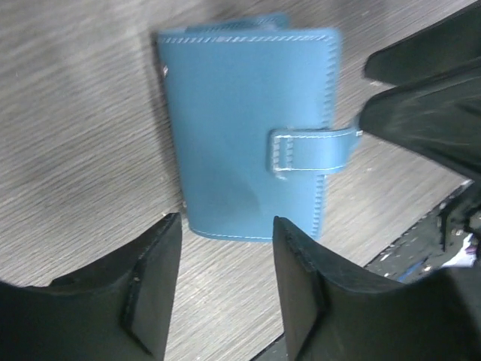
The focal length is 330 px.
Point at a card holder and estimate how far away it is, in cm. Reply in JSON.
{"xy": [251, 135], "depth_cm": 15.2}
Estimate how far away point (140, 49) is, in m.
0.15
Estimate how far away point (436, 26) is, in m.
0.17
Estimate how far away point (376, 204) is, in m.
0.30
